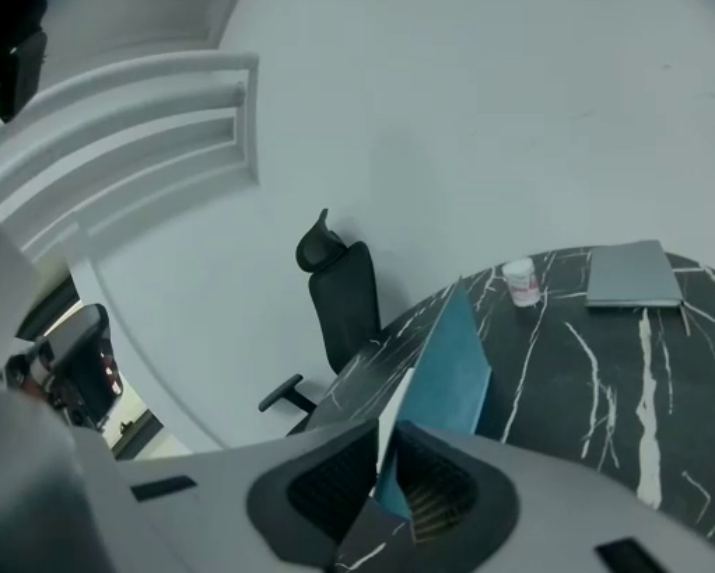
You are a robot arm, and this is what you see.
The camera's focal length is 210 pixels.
Prompt: Which one is closer to the lens, the surface at (x=493, y=170) or the surface at (x=350, y=129), in this image?
Response: The surface at (x=493, y=170).

Prompt: I need to know which of the surface at (x=333, y=222) and the small cup near (x=521, y=282) is farther from the camera.
Response: The surface at (x=333, y=222).

Prompt: In this picture, how far from the camera is the surface at (x=274, y=275)?
Response: 1109 mm.

Prompt: What's the camera's distance to the surface at (x=322, y=248)?
Response: 870 mm.

Prompt: So how far away from us is the surface at (x=253, y=152) in this picture?
Response: 1059 mm.

Prompt: I want to know how far the surface at (x=482, y=430) is from the camera.
Response: 176 mm.

